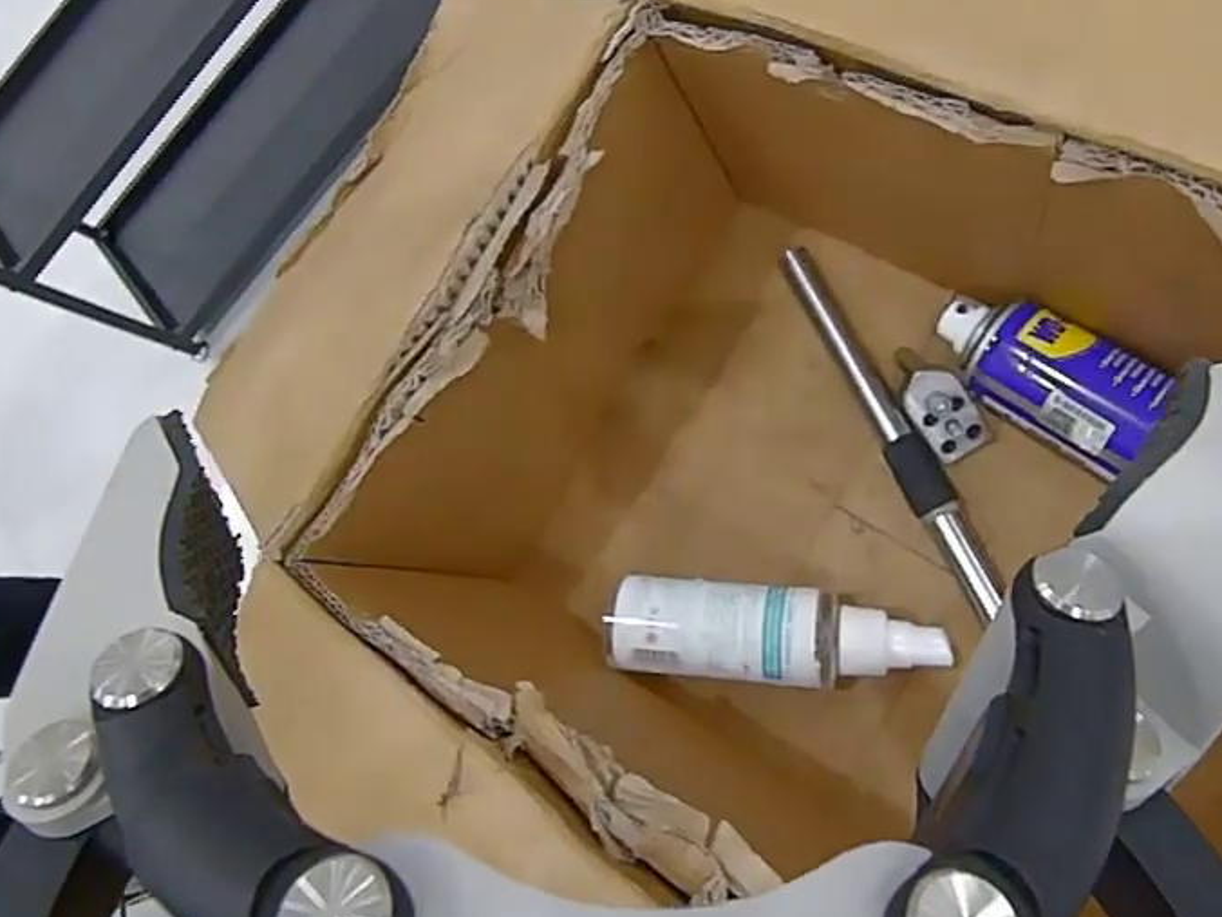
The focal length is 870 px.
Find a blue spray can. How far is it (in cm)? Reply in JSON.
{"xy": [1065, 382], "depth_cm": 32.3}
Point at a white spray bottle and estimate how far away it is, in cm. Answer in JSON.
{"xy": [754, 633], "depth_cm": 34.1}
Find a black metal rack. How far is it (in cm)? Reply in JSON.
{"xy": [118, 4], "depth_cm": 123.3}
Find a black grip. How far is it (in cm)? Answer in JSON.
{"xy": [919, 474], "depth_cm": 35.3}
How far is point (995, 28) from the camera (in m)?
0.25
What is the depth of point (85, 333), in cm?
161.8
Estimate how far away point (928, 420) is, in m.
0.36
